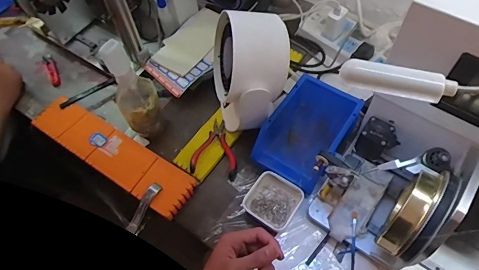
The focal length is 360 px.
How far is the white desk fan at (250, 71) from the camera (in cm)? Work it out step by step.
Edges: (251, 11), (245, 130)
Actual span ≈ 20.9 cm
Apparent span = sqrt((251 - 245)^2 + (130 - 11)^2) = 119 px
Distance from the camera = focal length * actual span / apparent span = 360 * 20.9 / 119 = 63.2 cm
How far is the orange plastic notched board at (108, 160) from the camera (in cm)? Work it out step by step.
Edges: (44, 108), (186, 202)
Actual span ≈ 32.5 cm
Apparent span = sqrt((186 - 44)^2 + (202 - 108)^2) = 170 px
Distance from the camera = focal length * actual span / apparent span = 360 * 32.5 / 170 = 68.8 cm
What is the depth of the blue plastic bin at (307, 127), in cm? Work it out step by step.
Edges: (333, 87), (278, 174)
Actual span ≈ 18.3 cm
Apparent span = sqrt((333 - 278)^2 + (174 - 87)^2) = 103 px
Distance from the camera = focal length * actual span / apparent span = 360 * 18.3 / 103 = 64.0 cm
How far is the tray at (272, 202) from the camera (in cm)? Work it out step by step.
Edges: (287, 180), (260, 222)
Actual span ≈ 8.4 cm
Apparent span = sqrt((287 - 260)^2 + (222 - 180)^2) = 50 px
Distance from the camera = focal length * actual span / apparent span = 360 * 8.4 / 50 = 60.5 cm
